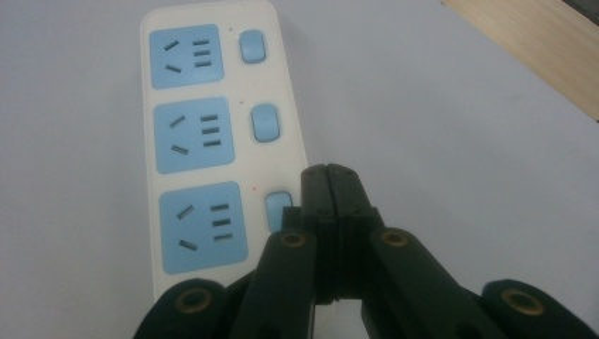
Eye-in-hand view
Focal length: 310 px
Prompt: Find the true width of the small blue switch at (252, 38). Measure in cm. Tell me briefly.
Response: Probably around 1.1 cm.

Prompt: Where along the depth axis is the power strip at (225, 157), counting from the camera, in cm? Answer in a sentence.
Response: It's roughly 13.7 cm from the lens.

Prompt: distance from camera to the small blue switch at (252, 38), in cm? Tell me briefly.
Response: Somewhere near 15.3 cm.

